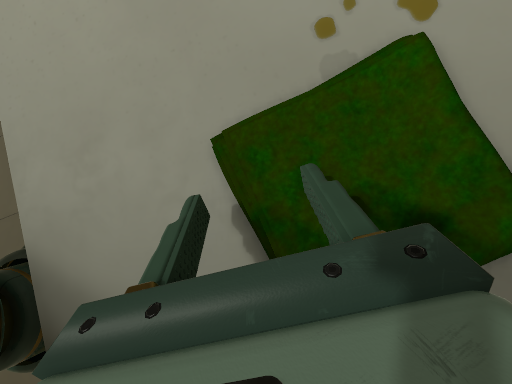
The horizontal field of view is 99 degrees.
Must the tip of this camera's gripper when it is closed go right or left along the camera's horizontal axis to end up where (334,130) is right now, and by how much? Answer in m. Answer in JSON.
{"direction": "right", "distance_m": 0.068}

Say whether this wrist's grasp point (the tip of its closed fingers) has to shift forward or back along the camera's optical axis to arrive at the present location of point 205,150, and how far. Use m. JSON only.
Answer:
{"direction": "forward", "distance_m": 0.052}

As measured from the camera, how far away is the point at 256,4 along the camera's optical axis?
0.692ft

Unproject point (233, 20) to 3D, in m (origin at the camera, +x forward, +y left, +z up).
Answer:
(0.213, 0.022, 0.166)

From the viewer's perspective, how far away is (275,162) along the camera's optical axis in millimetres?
187

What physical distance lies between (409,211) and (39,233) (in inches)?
13.36

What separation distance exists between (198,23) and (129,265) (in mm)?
243

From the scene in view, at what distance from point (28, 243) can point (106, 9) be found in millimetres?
255

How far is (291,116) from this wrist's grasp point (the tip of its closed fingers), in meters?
0.08

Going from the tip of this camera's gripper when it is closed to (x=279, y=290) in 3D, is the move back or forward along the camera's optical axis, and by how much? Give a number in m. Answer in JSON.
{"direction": "back", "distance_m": 0.097}

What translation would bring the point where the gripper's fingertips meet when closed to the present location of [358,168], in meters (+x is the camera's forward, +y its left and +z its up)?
(0.025, -0.085, 0.019)

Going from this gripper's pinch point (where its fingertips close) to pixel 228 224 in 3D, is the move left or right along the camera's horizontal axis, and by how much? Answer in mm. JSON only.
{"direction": "left", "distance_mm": 22}

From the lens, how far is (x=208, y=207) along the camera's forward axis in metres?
0.20

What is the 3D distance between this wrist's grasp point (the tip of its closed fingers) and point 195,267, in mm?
62

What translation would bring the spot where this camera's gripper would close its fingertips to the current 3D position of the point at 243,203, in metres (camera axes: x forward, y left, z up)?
(0.035, 0.008, -0.010)

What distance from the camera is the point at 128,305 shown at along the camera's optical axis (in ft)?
0.21

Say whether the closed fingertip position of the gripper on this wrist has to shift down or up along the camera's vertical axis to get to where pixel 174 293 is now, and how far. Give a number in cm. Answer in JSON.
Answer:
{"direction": "down", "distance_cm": 3.0}

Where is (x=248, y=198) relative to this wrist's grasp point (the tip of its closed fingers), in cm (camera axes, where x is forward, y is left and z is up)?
(3.5, 0.4, -0.5)

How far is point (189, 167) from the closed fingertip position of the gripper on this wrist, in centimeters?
8.3

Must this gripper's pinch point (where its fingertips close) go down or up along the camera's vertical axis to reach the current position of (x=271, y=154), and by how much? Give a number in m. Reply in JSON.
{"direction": "up", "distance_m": 0.032}
